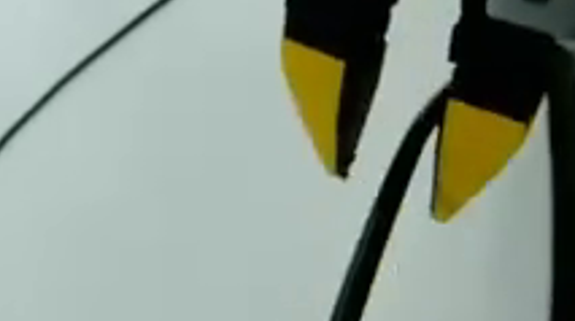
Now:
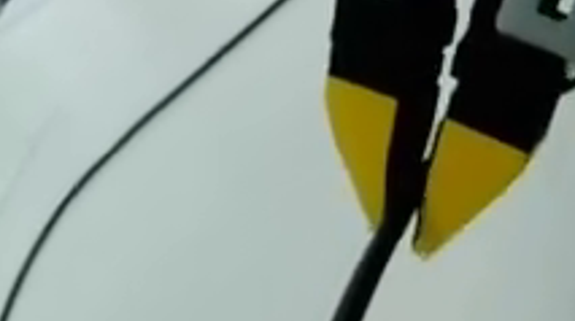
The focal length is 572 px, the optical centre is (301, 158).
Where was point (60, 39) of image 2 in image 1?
out of view
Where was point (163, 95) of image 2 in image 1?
[90, 56]
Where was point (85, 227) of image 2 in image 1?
[8, 190]
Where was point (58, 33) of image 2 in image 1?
out of view
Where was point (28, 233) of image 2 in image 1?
out of view
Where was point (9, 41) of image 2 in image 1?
out of view
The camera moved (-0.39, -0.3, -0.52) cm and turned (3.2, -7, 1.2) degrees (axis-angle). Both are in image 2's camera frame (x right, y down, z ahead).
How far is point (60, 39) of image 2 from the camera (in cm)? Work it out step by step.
Match in image 1: out of view, so can't triangulate
Depth ≈ 78.0 cm
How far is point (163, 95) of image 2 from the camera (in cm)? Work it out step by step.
Match in image 1: (90, 56)
Lens distortion: too large to triangulate
Depth ≈ 50.5 cm
